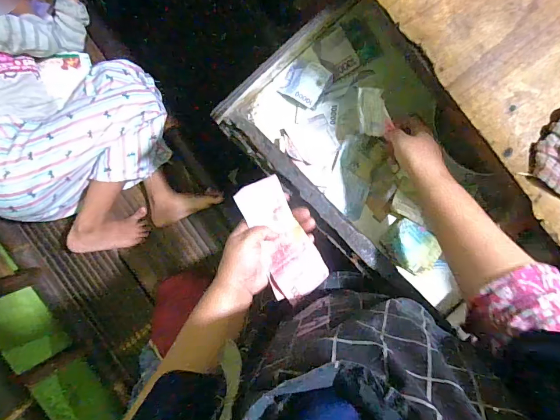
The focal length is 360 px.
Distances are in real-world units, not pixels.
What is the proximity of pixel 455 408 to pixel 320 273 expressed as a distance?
25.2cm

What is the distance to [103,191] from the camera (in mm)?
857

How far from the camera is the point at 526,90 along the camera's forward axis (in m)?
0.403

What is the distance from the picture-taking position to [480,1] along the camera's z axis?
15.67 inches

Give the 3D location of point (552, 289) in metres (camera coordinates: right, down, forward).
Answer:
(0.249, 0.072, 0.330)

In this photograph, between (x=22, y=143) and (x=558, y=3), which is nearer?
(x=558, y=3)

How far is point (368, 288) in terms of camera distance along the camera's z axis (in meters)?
0.511

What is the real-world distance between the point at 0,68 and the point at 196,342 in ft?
2.587

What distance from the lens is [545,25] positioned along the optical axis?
1.304 ft

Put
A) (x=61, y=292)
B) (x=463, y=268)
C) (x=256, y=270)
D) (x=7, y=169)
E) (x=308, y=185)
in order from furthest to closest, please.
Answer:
(x=61, y=292) > (x=7, y=169) > (x=308, y=185) > (x=256, y=270) > (x=463, y=268)

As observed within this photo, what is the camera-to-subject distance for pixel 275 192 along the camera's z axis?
0.473 metres

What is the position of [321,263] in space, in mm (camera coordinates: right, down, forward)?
(53, 68, 463)

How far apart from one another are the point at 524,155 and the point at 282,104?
32.5cm

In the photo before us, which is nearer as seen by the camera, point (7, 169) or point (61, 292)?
point (7, 169)

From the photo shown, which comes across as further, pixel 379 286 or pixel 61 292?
pixel 61 292

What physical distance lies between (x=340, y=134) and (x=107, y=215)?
61.3 centimetres

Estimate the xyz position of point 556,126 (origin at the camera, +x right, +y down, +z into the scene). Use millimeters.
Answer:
(304, -92, 396)

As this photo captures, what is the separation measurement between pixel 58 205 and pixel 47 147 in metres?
0.142

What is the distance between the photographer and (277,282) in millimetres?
450

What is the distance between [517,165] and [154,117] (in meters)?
0.676

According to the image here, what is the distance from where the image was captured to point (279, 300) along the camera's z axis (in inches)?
18.00

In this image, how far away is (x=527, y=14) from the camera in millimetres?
397

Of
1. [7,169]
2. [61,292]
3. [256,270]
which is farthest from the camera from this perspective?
[61,292]
